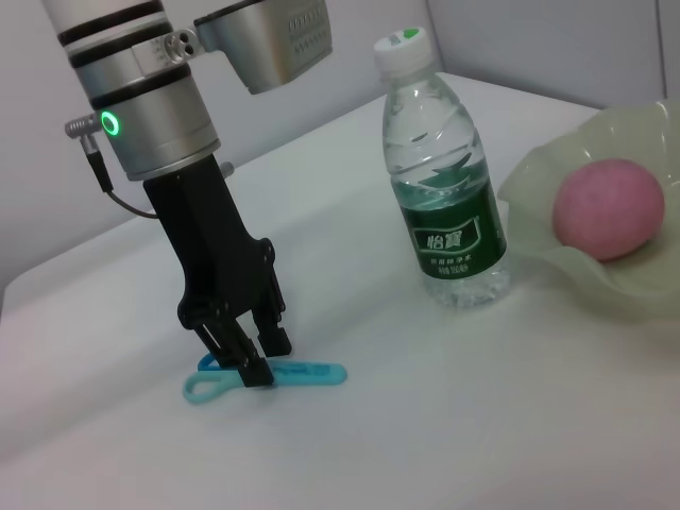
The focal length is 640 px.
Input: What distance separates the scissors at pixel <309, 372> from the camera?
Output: ~41.9 cm
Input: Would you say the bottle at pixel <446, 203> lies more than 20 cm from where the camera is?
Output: yes
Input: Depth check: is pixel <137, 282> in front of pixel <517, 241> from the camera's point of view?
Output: no
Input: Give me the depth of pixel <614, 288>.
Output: ~33.9 cm
